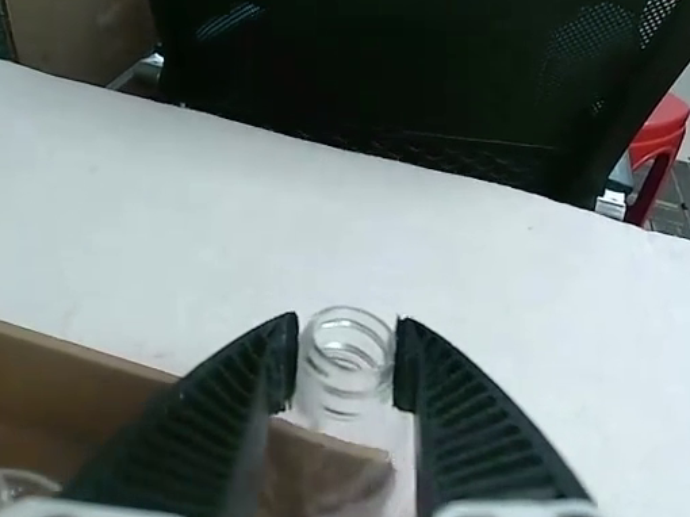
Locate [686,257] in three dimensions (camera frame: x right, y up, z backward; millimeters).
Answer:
(205, 0, -366)

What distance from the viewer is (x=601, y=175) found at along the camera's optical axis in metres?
0.554

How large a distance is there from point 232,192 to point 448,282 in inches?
5.28

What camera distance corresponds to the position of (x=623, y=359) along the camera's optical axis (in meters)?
0.296

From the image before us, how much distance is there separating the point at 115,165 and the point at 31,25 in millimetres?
951

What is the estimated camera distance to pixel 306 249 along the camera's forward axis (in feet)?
1.063

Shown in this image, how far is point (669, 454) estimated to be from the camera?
0.848ft

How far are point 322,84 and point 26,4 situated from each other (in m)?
0.828

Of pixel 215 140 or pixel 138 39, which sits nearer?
pixel 215 140

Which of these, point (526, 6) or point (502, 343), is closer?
point (502, 343)

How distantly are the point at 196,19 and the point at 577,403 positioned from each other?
0.435m

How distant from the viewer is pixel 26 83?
0.408 meters

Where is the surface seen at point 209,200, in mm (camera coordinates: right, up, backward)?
(-76, 32, -343)

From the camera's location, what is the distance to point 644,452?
0.257m

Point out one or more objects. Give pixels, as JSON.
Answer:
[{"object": "clear bottle", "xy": [352, 364]}]

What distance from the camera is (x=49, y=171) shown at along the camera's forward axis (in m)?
0.341

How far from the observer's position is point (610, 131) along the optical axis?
518 millimetres
